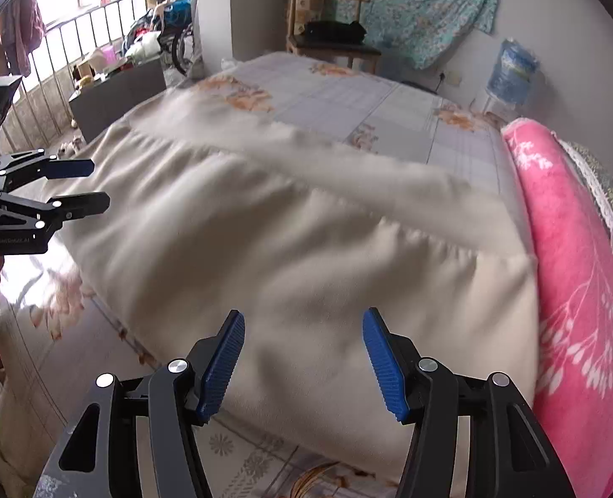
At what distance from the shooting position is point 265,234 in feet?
0.523

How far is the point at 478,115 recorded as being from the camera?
39.3cm

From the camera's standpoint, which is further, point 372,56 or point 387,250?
point 372,56

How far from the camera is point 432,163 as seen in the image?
0.275m

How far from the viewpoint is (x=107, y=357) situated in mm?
133

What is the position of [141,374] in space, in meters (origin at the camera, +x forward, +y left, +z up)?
(0.132, 0.110, -0.083)

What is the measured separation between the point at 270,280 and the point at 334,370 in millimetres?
60

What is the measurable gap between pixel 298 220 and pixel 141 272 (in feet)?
0.337

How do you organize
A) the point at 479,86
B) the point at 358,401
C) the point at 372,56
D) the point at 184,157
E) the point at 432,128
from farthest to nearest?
the point at 479,86
the point at 372,56
the point at 432,128
the point at 184,157
the point at 358,401

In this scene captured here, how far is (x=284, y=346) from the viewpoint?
123 millimetres

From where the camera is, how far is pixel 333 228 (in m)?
0.161

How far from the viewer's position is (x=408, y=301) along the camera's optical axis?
0.146 metres

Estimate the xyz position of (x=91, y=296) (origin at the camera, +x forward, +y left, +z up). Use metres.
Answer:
(0.156, 0.177, -0.039)

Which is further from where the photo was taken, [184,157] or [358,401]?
[184,157]

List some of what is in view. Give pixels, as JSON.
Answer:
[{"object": "rolled pink blanket", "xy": [580, 292]}]

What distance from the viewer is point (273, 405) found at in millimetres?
107

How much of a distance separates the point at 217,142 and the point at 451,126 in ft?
1.198

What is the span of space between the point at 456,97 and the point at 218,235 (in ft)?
5.966
